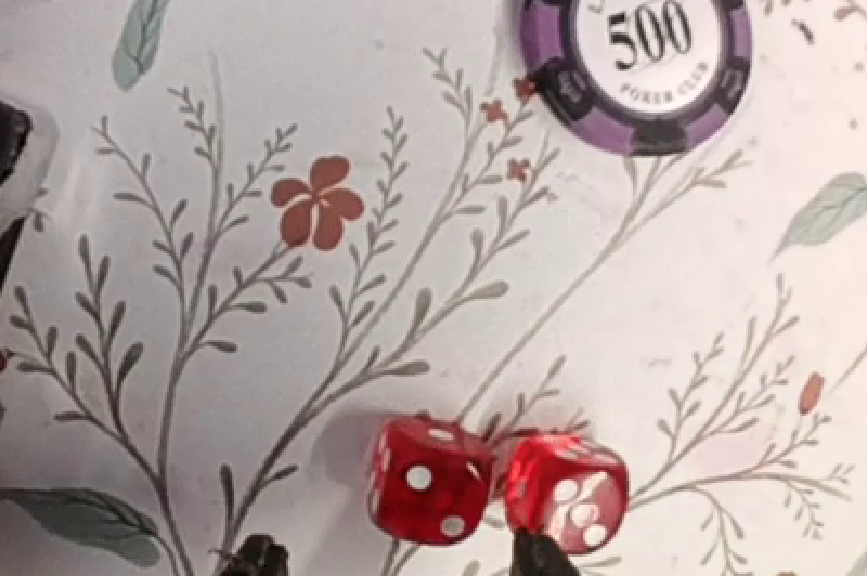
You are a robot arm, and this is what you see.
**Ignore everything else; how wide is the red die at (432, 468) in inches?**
0.7

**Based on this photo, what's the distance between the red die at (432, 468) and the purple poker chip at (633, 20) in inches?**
3.0

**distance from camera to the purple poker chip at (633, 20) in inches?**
4.4

